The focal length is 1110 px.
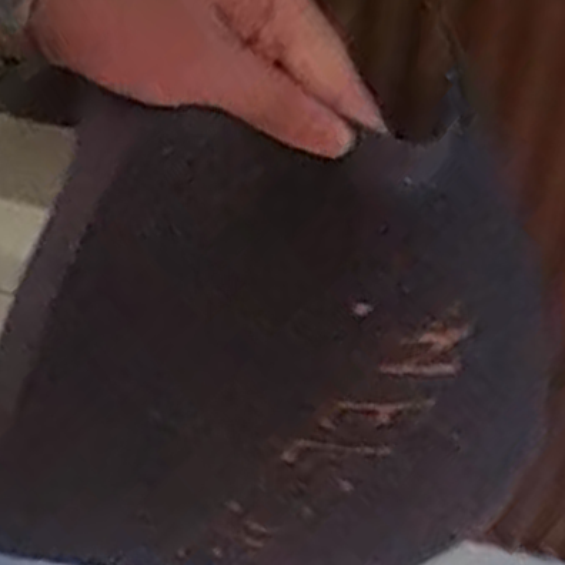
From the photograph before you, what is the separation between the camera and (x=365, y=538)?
30.80 inches

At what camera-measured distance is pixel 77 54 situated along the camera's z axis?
1.174 feet

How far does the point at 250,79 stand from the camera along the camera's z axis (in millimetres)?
371

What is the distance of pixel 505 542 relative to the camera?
4.402ft

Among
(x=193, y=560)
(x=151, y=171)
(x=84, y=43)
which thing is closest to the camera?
(x=84, y=43)

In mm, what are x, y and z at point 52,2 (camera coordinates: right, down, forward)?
(-73, -89, 354)

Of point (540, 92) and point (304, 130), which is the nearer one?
point (304, 130)

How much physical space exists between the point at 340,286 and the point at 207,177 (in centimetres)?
7.2

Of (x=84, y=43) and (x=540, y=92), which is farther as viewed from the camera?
(x=540, y=92)

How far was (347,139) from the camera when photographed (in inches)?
15.03

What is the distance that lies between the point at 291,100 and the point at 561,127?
64.2 cm

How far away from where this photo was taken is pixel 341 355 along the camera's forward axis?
48.0 cm

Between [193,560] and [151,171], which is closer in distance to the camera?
[151,171]

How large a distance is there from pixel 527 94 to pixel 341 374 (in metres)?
0.531

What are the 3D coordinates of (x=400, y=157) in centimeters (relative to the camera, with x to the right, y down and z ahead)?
(4.1, -4.4, 39.1)

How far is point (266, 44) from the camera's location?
1.227 feet

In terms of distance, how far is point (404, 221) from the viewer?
409 millimetres

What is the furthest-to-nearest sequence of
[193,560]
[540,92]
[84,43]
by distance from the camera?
[540,92]
[193,560]
[84,43]

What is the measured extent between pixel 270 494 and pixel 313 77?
33.0cm

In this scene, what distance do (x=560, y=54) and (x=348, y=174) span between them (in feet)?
1.913

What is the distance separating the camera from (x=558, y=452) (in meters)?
1.267

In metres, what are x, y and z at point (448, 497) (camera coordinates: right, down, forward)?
(0.107, 0.139, 0.718)
